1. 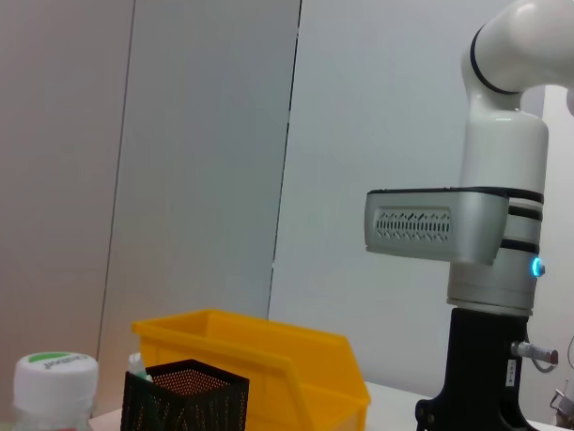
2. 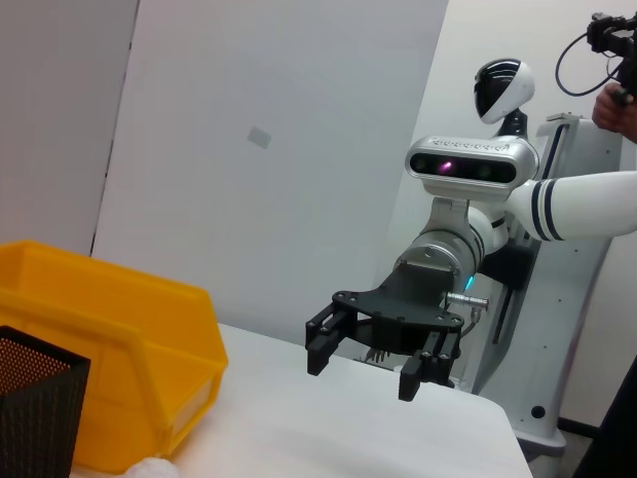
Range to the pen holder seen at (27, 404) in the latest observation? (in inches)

Estimated at 13.6 inches.

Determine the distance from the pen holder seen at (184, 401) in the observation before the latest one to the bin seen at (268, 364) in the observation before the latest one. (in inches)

About 4.5 inches apart.

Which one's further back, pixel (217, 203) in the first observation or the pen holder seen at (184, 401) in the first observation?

The more distant is pixel (217, 203) in the first observation.

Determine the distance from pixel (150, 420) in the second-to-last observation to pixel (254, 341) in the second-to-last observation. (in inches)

About 9.3 inches apart.

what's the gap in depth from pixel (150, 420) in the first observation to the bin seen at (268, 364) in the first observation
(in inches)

Depth difference is 3.2 inches.

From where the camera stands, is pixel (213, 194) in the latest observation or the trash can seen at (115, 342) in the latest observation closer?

The trash can seen at (115, 342) in the latest observation is closest.

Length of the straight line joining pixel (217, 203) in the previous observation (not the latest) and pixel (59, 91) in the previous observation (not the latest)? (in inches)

Approximately 11.9 inches.

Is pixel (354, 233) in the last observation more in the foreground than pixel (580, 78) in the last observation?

yes

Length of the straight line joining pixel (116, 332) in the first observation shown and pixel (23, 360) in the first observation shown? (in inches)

The distance is about 17.2 inches.

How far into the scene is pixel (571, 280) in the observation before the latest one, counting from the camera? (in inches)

Roughly 89.8 inches.

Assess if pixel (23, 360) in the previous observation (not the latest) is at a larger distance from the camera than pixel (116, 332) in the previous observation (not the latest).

no

